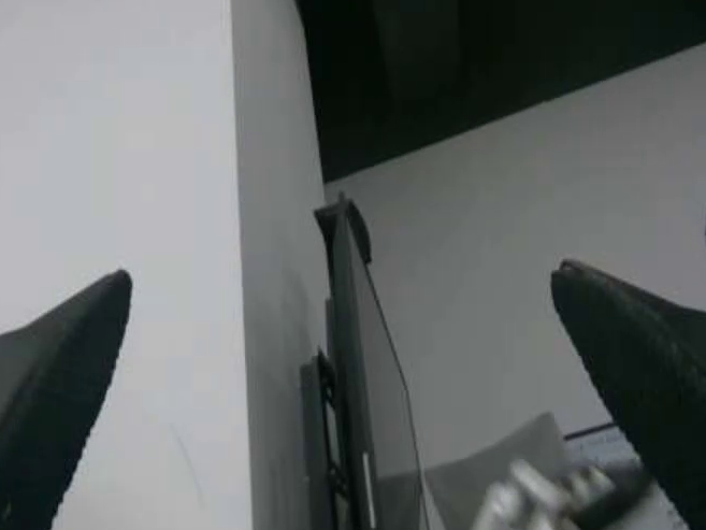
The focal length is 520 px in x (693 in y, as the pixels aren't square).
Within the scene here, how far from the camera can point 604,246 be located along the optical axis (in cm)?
268.9

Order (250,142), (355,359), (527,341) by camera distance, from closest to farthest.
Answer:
(355,359)
(250,142)
(527,341)

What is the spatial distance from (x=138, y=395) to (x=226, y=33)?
0.60 m

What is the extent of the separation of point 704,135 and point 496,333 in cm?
123.4

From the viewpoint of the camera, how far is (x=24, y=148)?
47.74 inches

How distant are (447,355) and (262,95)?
1.77 metres

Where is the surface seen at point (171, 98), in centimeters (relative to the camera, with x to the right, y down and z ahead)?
(-40.0, -27.4, 110.3)

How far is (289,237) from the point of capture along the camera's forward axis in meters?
1.31

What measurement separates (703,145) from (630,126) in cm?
31.6

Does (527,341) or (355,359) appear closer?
(355,359)

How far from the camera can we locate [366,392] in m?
0.77

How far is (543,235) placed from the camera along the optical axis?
2786 mm

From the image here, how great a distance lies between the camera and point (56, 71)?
1265 mm

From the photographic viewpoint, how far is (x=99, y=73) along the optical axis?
1.21 m

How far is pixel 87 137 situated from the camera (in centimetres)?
115.3

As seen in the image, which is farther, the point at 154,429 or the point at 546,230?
the point at 546,230

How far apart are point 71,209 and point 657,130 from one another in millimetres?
2755

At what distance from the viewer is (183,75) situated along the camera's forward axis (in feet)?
3.65

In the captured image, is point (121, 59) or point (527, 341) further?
point (527, 341)

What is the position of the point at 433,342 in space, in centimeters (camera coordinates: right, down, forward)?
(40.9, 30.0, 281.1)

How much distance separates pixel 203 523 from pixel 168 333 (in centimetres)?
26.0

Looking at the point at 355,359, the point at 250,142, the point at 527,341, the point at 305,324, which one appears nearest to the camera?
the point at 355,359

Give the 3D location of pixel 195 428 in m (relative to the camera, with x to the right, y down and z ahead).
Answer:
(-0.272, 0.210, 0.884)
